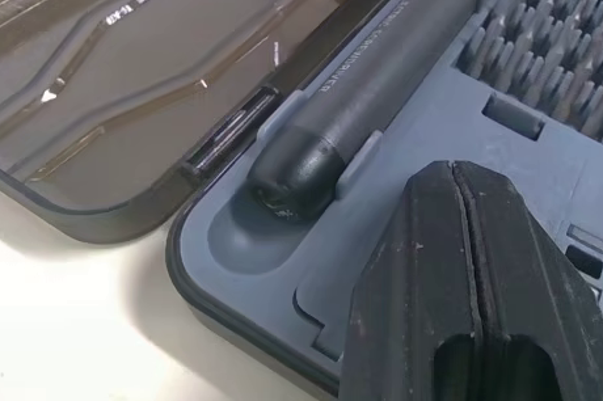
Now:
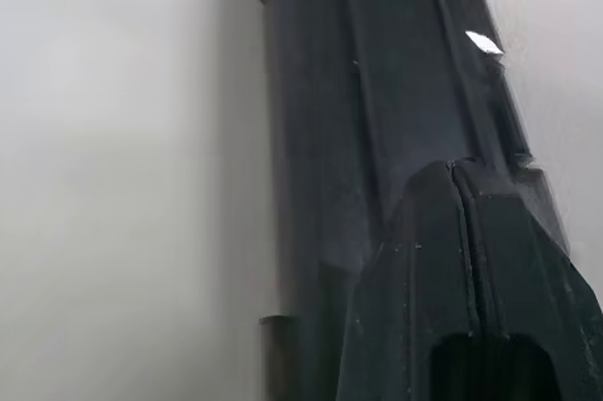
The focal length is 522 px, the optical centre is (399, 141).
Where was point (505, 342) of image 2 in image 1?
on the gripper
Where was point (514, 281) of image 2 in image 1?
on the gripper
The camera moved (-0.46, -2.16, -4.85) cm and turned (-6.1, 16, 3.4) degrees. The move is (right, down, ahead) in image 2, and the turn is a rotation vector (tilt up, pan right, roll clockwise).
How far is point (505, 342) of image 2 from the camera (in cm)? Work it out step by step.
Match in image 1: it moves with the camera, so can't triangulate
Estimated depth ≈ 5.7 cm
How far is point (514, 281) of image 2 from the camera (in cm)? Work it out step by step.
Match in image 1: it moves with the camera, so can't triangulate
Estimated depth ≈ 6.2 cm
